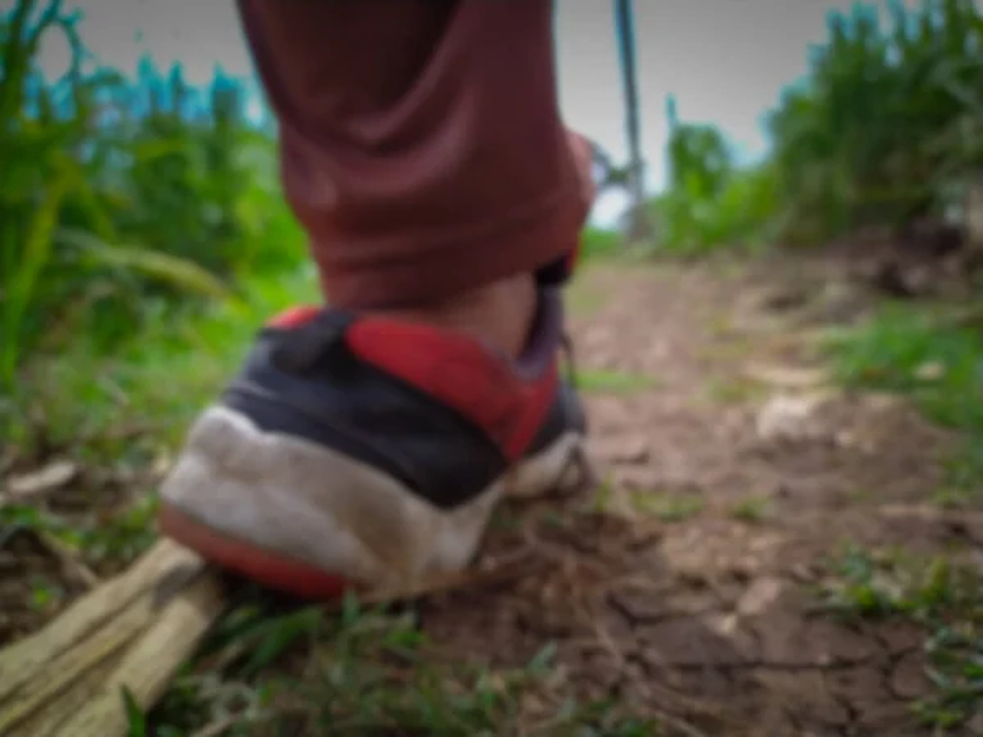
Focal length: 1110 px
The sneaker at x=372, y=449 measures 106 mm across.
